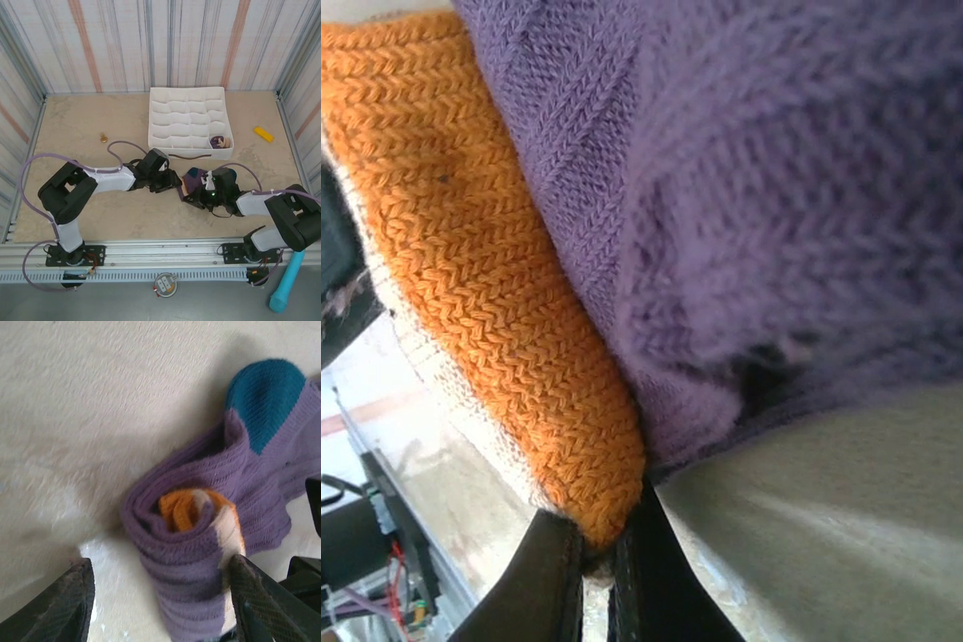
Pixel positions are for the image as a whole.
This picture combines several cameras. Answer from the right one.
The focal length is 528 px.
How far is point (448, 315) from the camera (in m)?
0.075
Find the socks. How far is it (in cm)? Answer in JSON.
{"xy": [477, 281], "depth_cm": 7.7}
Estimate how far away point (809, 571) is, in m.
0.073
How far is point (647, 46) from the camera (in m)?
0.061
